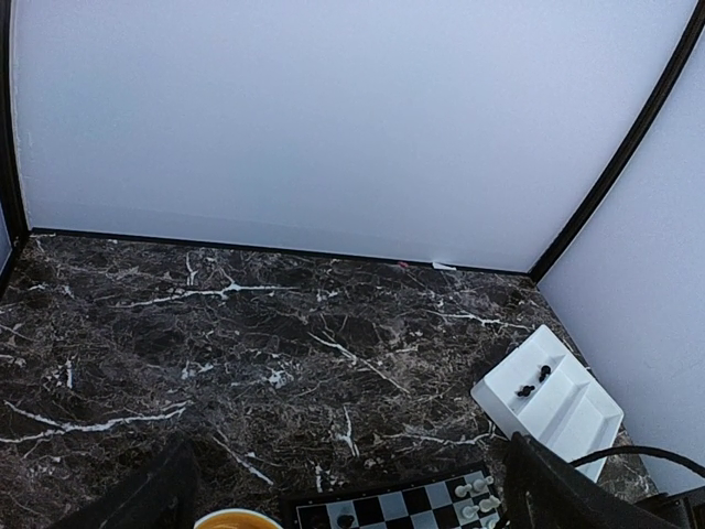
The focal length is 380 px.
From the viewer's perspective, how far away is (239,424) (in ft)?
1.32

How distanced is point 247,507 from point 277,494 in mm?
353

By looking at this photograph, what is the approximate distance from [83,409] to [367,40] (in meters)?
0.59

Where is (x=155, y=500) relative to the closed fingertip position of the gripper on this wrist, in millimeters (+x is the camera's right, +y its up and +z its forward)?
(-46, 0, -24)

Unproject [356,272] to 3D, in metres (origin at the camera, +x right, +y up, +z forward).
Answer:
(0.024, -0.012, 0.683)

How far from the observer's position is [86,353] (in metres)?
0.39

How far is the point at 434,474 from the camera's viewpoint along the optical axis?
3.15 inches

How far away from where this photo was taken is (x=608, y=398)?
60.1cm

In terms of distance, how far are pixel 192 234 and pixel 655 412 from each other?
103.2 centimetres

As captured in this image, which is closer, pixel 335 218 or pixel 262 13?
pixel 262 13

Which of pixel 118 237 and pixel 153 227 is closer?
pixel 118 237

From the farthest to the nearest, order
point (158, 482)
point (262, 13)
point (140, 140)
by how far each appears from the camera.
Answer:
point (140, 140), point (262, 13), point (158, 482)

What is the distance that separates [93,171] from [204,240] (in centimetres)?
22.8

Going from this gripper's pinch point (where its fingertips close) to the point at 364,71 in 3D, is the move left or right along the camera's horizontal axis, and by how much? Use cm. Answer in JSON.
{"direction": "right", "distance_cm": 2.8}

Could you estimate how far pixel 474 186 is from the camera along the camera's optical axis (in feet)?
2.31

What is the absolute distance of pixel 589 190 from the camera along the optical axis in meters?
0.80

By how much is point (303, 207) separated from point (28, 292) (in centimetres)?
46.3

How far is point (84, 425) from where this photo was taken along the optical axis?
324mm

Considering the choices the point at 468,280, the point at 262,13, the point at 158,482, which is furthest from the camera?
the point at 468,280

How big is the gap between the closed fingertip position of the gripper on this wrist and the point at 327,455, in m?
0.36

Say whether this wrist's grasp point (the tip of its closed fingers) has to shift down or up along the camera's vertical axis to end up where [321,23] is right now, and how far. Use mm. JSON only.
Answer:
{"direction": "up", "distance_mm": 376}

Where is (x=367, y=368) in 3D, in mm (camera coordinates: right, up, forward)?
(35, -147, 531)

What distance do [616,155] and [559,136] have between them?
236 millimetres

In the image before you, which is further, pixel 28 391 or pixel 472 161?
pixel 472 161

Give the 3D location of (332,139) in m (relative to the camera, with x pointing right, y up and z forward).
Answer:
(-0.017, 0.195, 0.563)

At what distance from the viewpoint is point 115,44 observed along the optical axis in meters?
0.37

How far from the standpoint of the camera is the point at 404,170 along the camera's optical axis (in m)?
0.64
